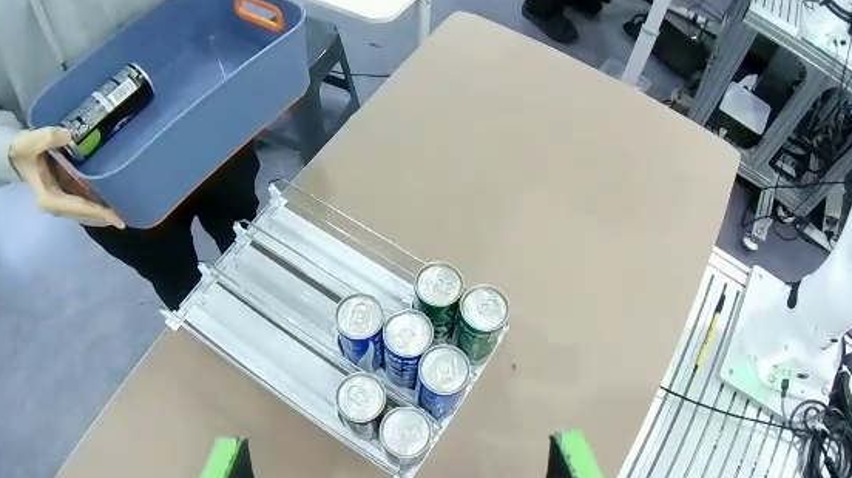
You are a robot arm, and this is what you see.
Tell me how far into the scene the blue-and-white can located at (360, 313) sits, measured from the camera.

About 568 mm

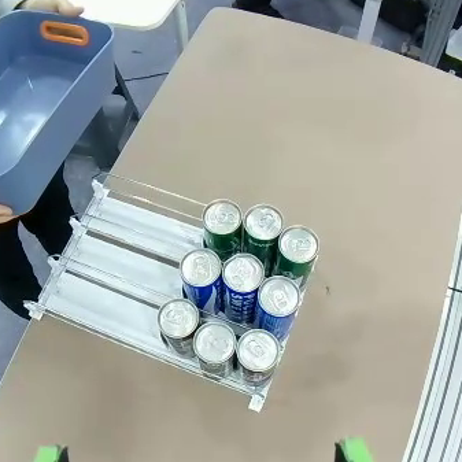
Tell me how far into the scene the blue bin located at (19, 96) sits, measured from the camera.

About 645 mm

